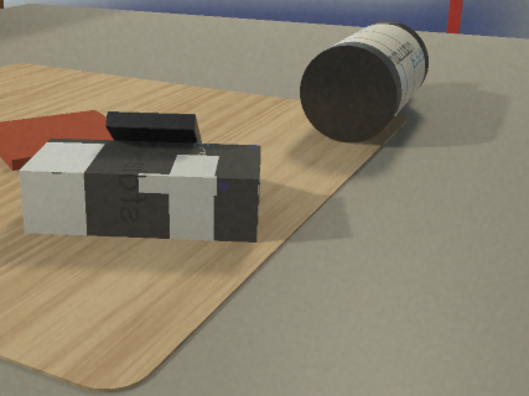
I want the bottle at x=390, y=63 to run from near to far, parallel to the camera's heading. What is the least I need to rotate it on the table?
approx. 21 deg

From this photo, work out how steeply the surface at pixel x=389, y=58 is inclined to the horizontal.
approx. 44 deg

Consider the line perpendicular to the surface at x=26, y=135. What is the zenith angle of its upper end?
approx. 0 deg

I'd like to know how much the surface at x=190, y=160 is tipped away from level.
approx. 0 deg

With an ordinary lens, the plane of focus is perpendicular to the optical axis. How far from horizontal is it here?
approx. 68 deg

